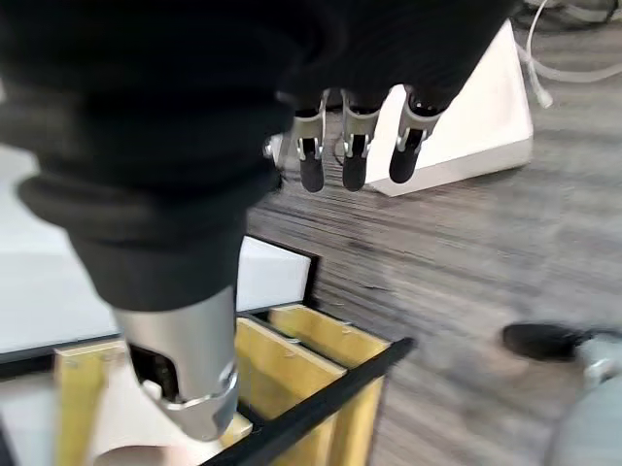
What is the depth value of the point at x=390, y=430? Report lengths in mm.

Around 650 mm.

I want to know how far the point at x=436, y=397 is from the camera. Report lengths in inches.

Around 23.5 in.

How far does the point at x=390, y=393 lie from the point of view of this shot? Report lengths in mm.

Around 650 mm.

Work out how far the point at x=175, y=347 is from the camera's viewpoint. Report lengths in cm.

Around 6.6 cm.

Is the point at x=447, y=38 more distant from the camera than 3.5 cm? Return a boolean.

True

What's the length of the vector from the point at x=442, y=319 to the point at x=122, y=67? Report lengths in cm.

Around 65.3 cm.

